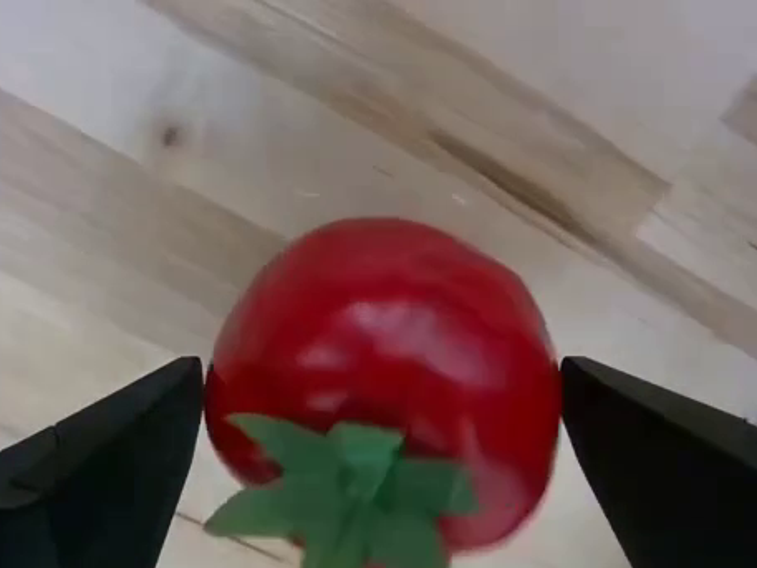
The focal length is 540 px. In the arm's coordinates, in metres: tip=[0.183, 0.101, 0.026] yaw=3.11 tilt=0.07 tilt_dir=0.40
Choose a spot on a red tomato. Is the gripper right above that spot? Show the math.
Red tomato: pixel (380, 373)
Going straight down, the gripper lands at: (396, 386)
Gap right in the image ≈ -0.003 m
Gap up in the image ≈ 0.015 m
Image right, in the arm's axes = (cos(yaw), sin(yaw)) = (cos(3.11), sin(3.11)) = (-1.000, 0.032)
Image up, in the arm's axes = (-sin(yaw), cos(yaw)) = (-0.032, -1.000)
Move = gap right * image right + gap up * image up = -0.003 * (-1.000, 0.032) + 0.015 * (-0.032, -1.000) = (0.003, -0.015) m
Target = tip + move = (0.183, 0.101) + (0.003, -0.015) = (0.186, 0.086) m
Distance to move = sqrt(0.003^2 + (-0.015)^2) = 0.015 m
Lined up (within 0.02 m)? 0.015 < 0.02, so yes
